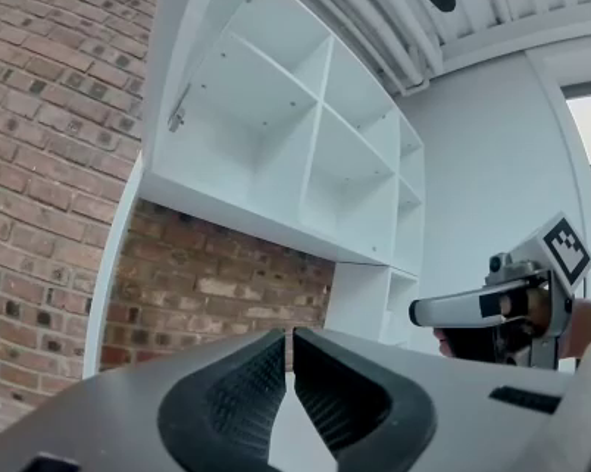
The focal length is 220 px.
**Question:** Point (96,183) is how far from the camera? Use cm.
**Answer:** Approx. 42.2 centimetres

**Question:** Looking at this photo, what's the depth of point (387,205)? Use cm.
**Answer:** Approx. 73.3 centimetres

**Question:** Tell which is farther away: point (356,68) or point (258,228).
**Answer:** Point (356,68)

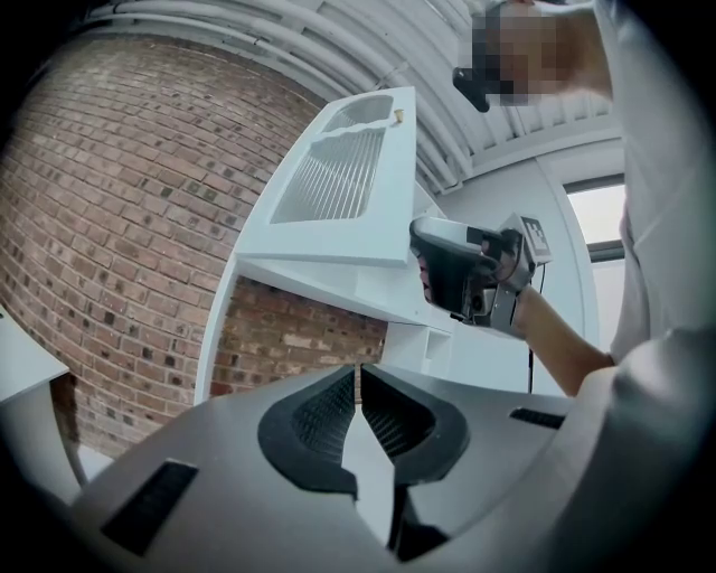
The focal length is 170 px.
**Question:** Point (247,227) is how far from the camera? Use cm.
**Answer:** Approx. 28.2 centimetres

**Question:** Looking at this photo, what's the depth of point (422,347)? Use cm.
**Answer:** Approx. 65.5 centimetres

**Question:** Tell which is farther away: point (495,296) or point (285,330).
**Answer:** Point (285,330)

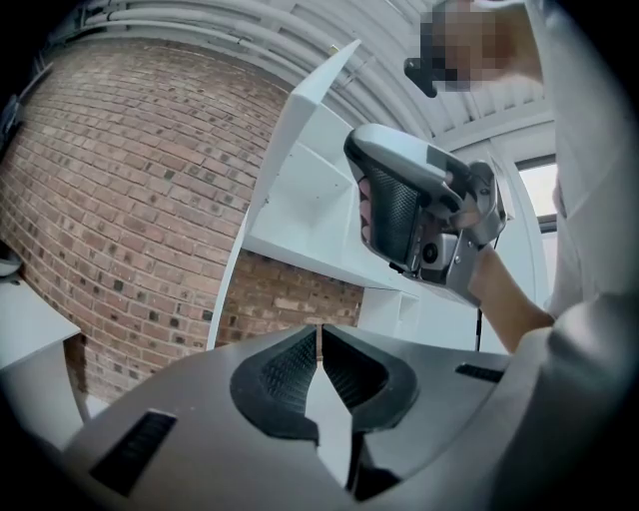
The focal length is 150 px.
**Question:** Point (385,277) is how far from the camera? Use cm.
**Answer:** Approx. 73.6 centimetres

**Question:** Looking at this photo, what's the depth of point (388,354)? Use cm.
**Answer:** Approx. 6.1 centimetres

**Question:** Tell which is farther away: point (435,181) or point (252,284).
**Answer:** Point (252,284)

